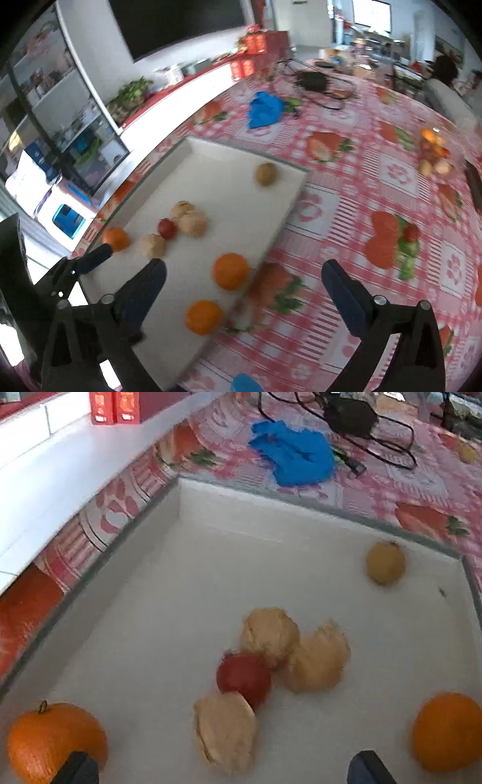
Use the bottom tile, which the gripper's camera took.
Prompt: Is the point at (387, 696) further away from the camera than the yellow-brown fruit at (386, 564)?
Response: No.

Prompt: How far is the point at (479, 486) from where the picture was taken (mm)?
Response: That's 456 millimetres.

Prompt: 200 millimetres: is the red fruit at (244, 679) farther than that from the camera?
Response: No.

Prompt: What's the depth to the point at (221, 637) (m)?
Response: Somewhere near 0.202 metres.

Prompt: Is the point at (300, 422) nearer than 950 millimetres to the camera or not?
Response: Yes.

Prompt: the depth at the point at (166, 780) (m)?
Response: The depth is 0.140 metres.

